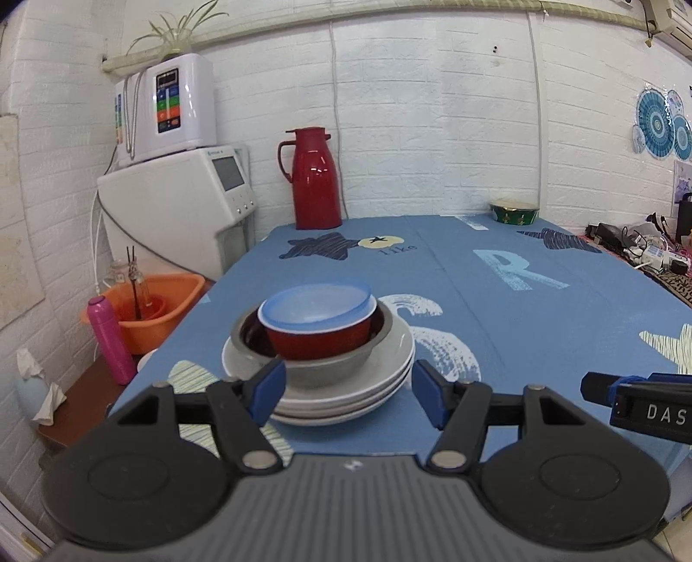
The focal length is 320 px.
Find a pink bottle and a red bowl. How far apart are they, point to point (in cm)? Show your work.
Pink bottle: at (99, 311), depth ≈ 48.9 cm
Red bowl: at (292, 346), depth ≈ 24.7 cm
Difference across the image ≈ 46.3 cm
Depth difference = 48.9 - 24.7 = 24.2 cm
Distance = sqrt(difference across the image^2 + depth difference^2) = sqrt(46.3^2 + 24.2^2) = 52.2 cm
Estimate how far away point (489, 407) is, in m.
0.086
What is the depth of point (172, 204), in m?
0.731
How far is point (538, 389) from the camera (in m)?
0.087
